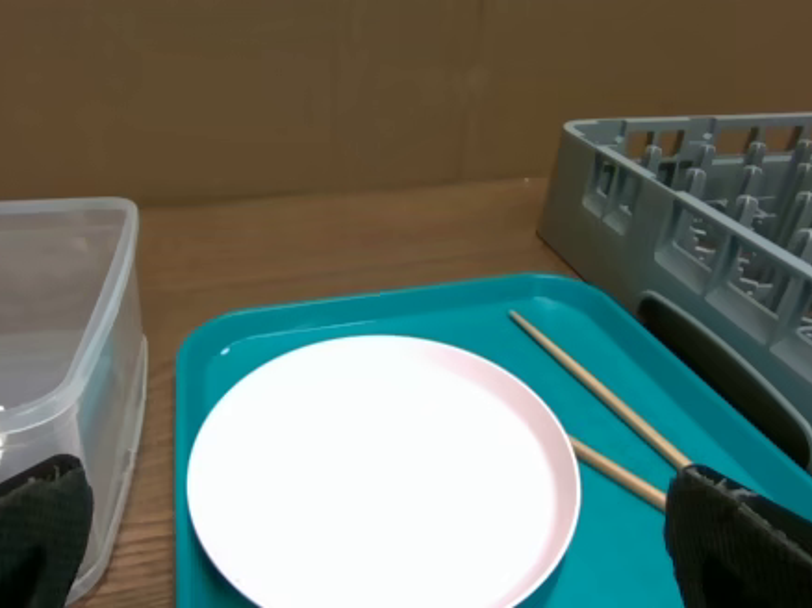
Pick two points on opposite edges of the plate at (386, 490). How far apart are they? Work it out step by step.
Physical size ≈ 18.6 cm
Edge pixels: (187, 473), (577, 469)
Apparent size = √((577 - 187)² + (473 - 469)²) = 390 px
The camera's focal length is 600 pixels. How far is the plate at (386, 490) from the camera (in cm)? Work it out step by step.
Depth = focal length × physical size / apparent size = 600 × 18.6 / 390 = 28.6 cm
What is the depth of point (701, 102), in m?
0.704
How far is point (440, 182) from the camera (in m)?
0.663
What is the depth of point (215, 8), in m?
0.520
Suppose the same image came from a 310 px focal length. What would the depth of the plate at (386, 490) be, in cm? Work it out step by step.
Depth = focal length × physical size / apparent size = 310 × 18.6 / 390 = 14.8 cm
